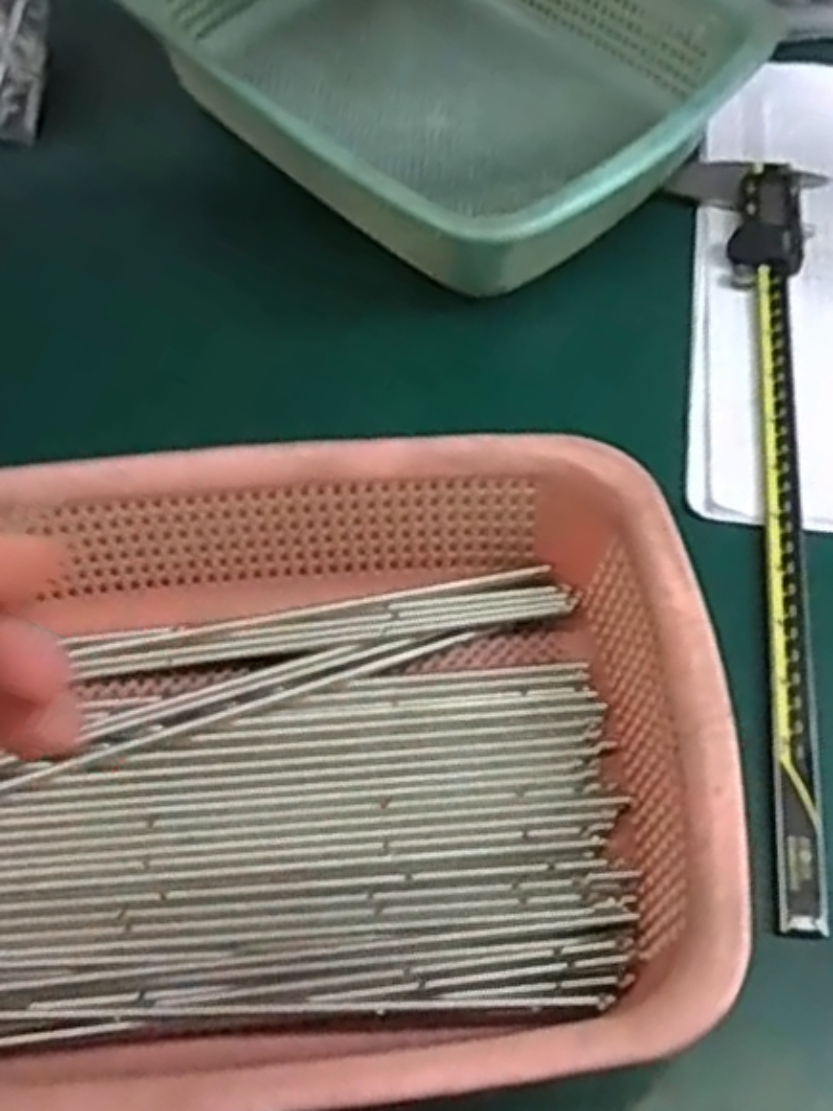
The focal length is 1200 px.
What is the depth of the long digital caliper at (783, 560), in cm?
51.5
